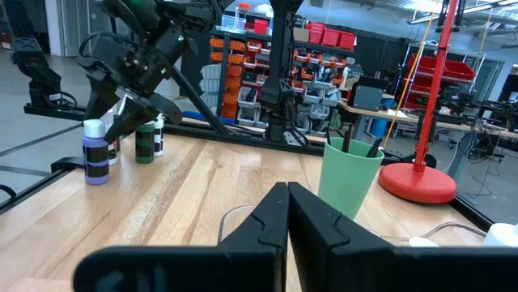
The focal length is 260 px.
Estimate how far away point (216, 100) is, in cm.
260.1
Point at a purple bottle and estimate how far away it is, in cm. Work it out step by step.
Pixel: (94, 144)
Endpoints: (94, 119), (97, 184)
Apparent size = √((97 - 94)² + (184 - 119)²) = 65 px
True size ≈ 10.1 cm
Distance = focal length × true size / apparent size = 260 × 10.1 / 65 = 40.4 cm
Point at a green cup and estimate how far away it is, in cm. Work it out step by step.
Pixel: (350, 169)
Endpoints: (322, 163), (369, 186)
Apparent size = √((369 - 322)² + (186 - 163)²) = 52 px
True size ≈ 7.4 cm
Distance = focal length × true size / apparent size = 260 × 7.4 / 52 = 37.0 cm
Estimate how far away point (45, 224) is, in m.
0.314
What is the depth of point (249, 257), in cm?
3.5
